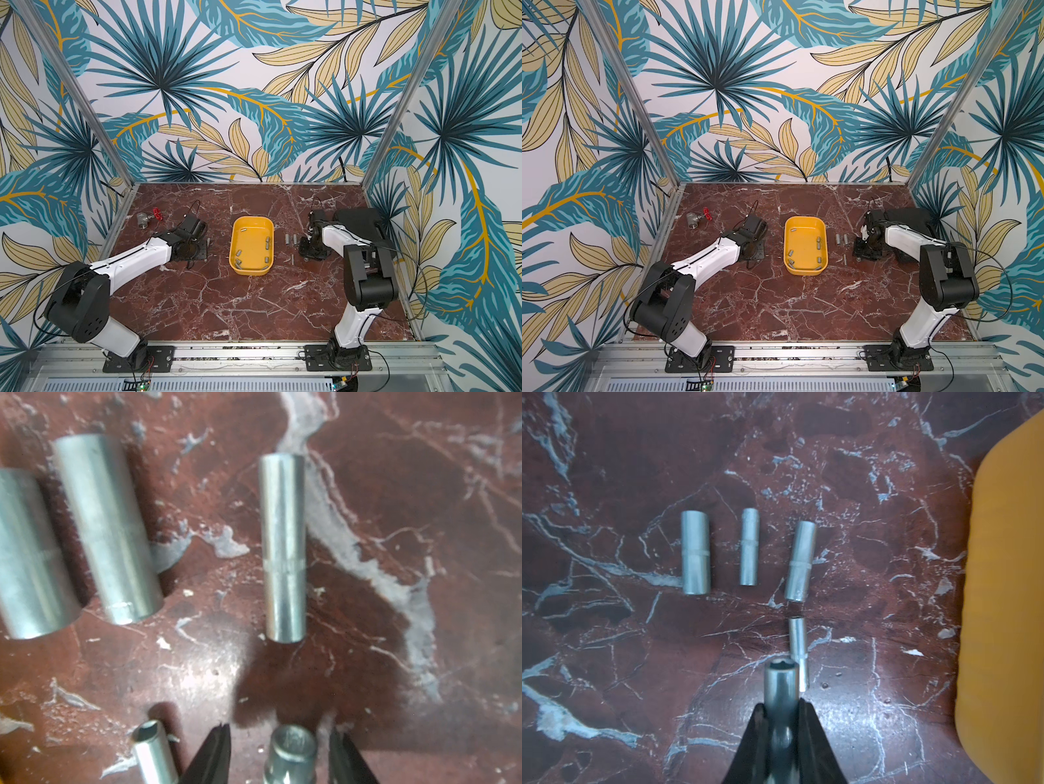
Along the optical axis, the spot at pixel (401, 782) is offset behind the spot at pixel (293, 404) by 26 mm.
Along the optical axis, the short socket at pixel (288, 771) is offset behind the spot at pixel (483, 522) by 23 mm.
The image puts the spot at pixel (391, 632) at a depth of 82 mm.
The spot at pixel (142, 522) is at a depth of 84 mm.
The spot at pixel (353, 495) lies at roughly 74 mm from the camera.
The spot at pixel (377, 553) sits 77 mm from the camera.
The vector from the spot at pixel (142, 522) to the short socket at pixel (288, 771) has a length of 87 mm.
